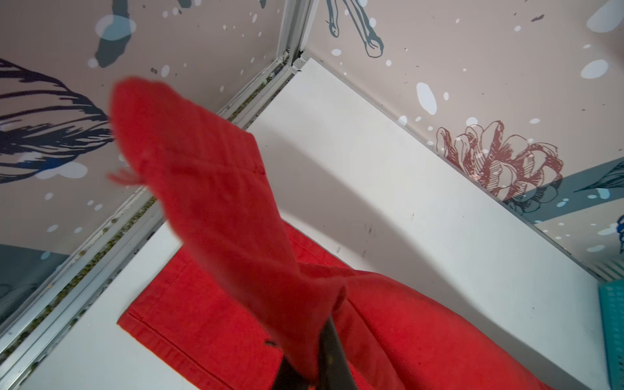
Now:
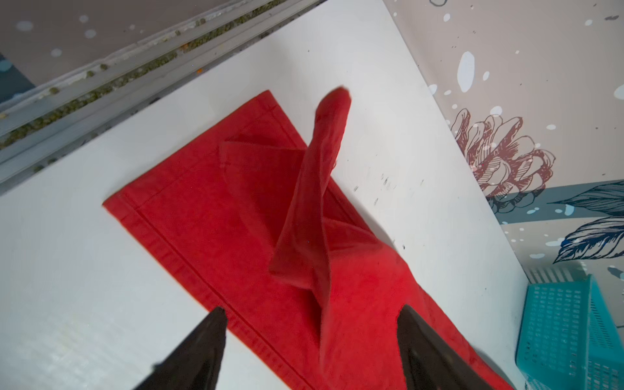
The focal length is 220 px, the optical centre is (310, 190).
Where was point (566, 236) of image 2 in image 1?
[618, 220]
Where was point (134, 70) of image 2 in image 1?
[136, 212]
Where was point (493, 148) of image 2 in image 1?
[487, 154]
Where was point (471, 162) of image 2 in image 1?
[471, 172]
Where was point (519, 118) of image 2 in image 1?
[497, 122]
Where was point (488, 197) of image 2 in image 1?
[506, 200]
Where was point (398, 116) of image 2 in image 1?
[369, 163]
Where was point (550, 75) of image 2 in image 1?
[506, 78]
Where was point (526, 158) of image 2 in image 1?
[525, 154]
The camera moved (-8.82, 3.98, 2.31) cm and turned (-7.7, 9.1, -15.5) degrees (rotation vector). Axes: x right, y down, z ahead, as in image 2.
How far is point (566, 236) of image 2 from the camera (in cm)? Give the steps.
In image 1: (618, 220)
Lens distortion: small
Without the rotation = (618, 220) rotated by (7.7, -9.1, 15.5) degrees = (516, 249)
Disparity in x = 516 - 566 = -50 px
Pixels from centre = 516 - 310 = 206 px
Depth = (focal length * move right - pixels from centre * move ahead) / disparity = (220 * (-8.82) - 206 * 2.31) / (-50) = (-1940.4 - 475.86) / (-50) = -2416.26 / (-50) = 48.3 cm
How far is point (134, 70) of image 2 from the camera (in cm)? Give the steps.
In image 1: (136, 212)
Lens distortion: small, but non-square pixels can throw off triangulation
Estimated depth ~ 22.8 cm
